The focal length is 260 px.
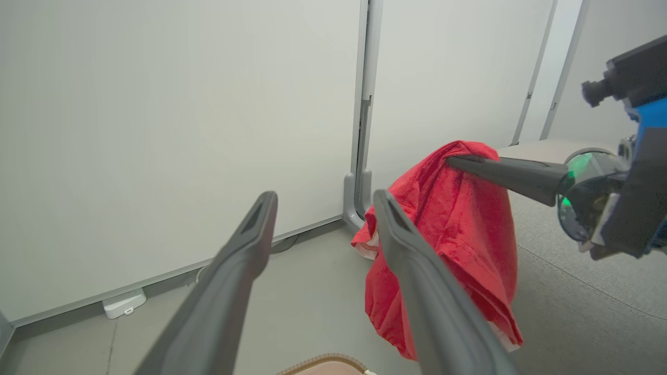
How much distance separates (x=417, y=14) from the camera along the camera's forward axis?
771mm

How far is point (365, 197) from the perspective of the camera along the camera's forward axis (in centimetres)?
95.2

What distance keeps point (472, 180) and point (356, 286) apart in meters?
0.62

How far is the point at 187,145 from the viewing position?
0.58m

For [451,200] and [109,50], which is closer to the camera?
[451,200]

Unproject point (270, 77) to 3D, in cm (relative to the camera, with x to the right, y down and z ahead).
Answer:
(-15.5, -25.6, 62.4)

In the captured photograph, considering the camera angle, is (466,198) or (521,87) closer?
(466,198)

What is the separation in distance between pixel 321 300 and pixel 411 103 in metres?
0.72

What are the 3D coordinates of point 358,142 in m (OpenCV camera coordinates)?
(0.086, -0.128, 0.867)

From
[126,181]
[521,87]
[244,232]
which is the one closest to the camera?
[244,232]

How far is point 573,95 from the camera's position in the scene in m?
1.14

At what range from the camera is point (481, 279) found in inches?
7.06

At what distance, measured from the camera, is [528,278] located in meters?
0.37

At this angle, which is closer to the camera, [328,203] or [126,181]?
[126,181]

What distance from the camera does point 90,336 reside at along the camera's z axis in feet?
1.86

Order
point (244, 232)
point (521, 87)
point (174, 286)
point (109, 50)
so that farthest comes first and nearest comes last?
point (521, 87) > point (174, 286) > point (109, 50) > point (244, 232)

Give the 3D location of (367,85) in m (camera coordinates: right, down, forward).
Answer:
(0.107, -0.297, 0.787)

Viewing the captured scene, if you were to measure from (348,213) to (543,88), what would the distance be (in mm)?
1212

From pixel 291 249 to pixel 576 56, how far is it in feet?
4.98

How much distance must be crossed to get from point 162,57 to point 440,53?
2.748 feet

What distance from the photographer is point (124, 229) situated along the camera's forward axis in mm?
572

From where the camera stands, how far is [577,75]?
1112 mm

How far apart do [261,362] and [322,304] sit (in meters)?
0.20
